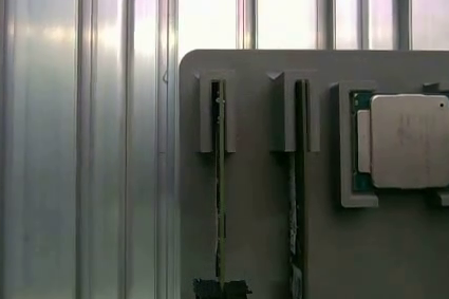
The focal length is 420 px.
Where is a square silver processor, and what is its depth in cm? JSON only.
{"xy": [411, 133], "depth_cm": 18.8}
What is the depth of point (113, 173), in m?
0.205
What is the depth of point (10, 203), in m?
0.202
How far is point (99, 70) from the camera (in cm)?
20.7
